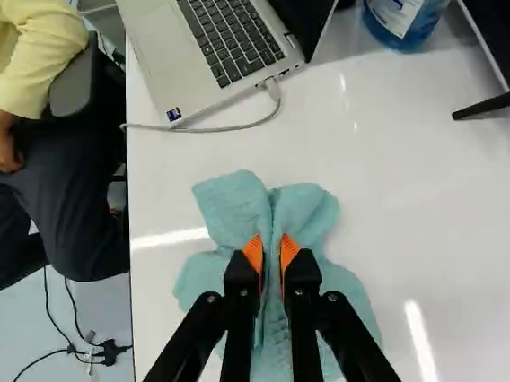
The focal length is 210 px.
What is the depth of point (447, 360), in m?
0.218
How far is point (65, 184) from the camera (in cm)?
48.6
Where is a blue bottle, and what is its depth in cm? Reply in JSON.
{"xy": [401, 11], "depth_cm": 25.8}
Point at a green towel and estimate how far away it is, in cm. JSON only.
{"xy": [238, 208], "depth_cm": 19.8}
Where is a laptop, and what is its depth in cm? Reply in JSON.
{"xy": [208, 40], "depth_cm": 32.3}
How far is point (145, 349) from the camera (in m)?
0.247
